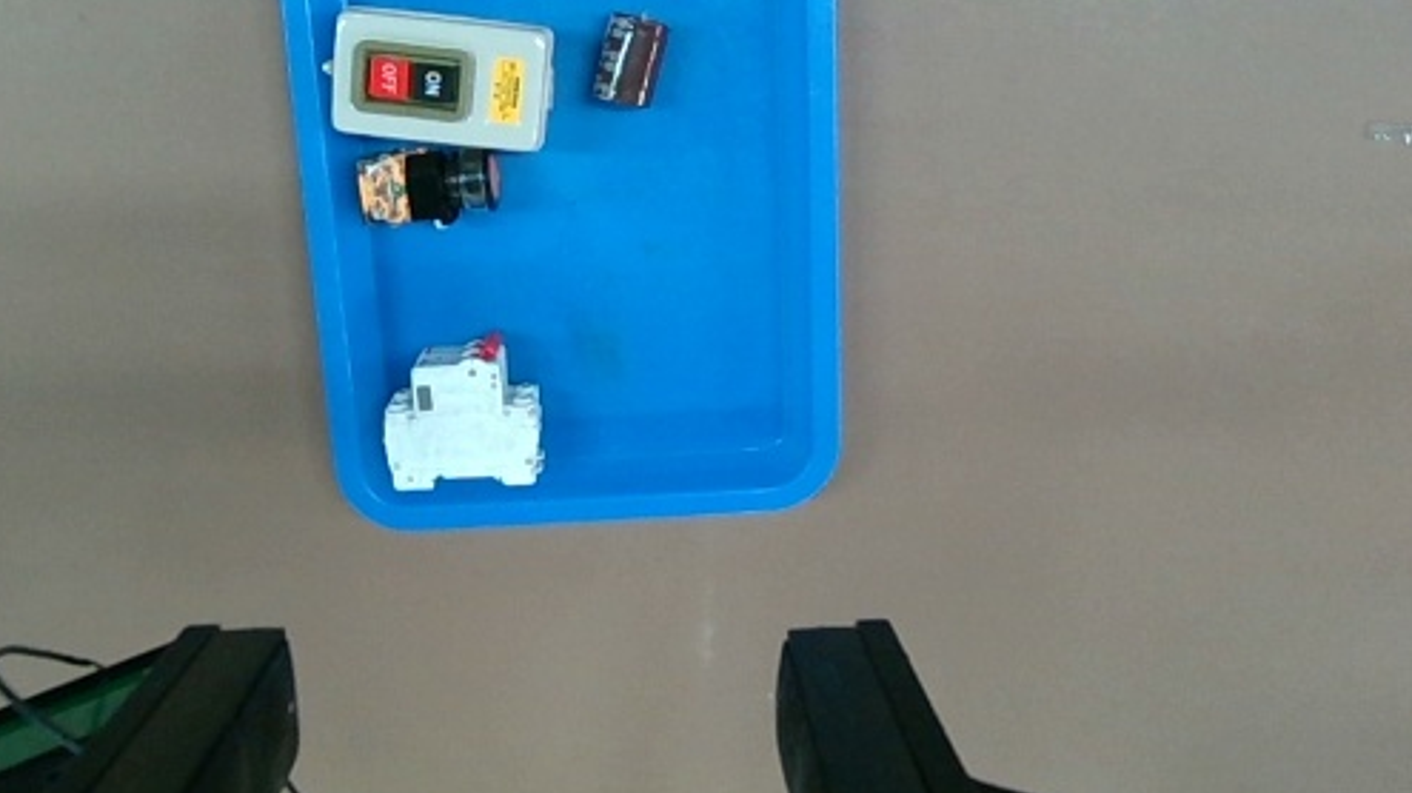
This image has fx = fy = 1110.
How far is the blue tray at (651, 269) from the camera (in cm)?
54.5
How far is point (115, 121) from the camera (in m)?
0.563
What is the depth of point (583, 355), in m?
0.595
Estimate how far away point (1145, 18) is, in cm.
55.6
